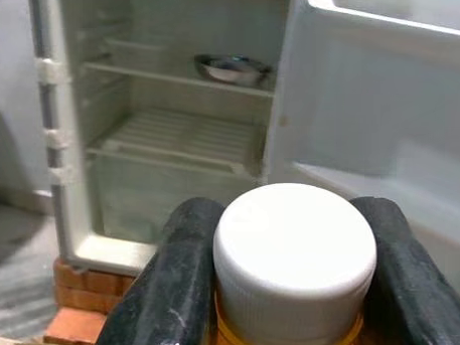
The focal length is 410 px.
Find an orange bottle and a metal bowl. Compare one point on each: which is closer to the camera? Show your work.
Orange bottle: at (295, 251), depth ≈ 6.7 cm
Metal bowl: at (227, 69), depth ≈ 76.3 cm
Depths: 6.7 < 76.3
Closer: orange bottle
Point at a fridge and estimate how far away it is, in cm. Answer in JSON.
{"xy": [400, 82], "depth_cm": 48.5}
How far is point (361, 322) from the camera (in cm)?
7.6
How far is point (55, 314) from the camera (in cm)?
104.5
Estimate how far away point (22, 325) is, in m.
1.00
